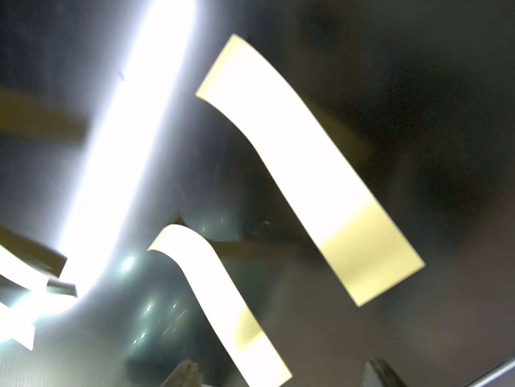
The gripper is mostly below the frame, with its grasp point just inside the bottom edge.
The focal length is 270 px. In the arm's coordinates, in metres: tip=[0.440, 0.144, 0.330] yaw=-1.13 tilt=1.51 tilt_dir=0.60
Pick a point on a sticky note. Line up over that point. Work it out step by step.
Sticky note: pixel (225, 314)
Going straight down, the gripper lands at: (280, 377)
Gap right in the image: about -0.003 m
Gap up in the image: about 0.019 m
Image right, in the arm's axes = (cos(yaw), sin(yaw)) = (cos(-1.13), sin(-1.13)) = (0.427, -0.904)
Image up, in the arm's axes = (-sin(yaw), cos(yaw)) = (0.904, 0.427)
Move = gap right * image right + gap up * image up = -0.003 * (0.427, -0.904) + 0.019 * (0.904, 0.427) = (0.016, 0.011) m
New position = tip + move = (0.440, 0.144) + (0.016, 0.011) = (0.456, 0.155) m
Length of the move = sqrt(0.016^2 + 0.011^2) = 0.019 m
Already lined up (within 0.02 m)? 0.019 < 0.02, so yes
